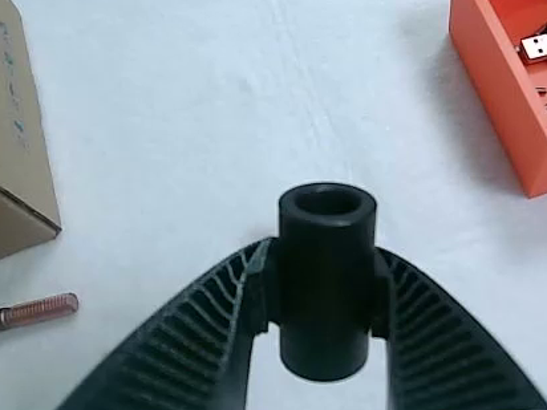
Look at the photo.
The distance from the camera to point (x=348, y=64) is 30.2 centimetres.
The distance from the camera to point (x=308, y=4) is 32.3 centimetres.
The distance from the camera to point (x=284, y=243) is 13.0 centimetres.
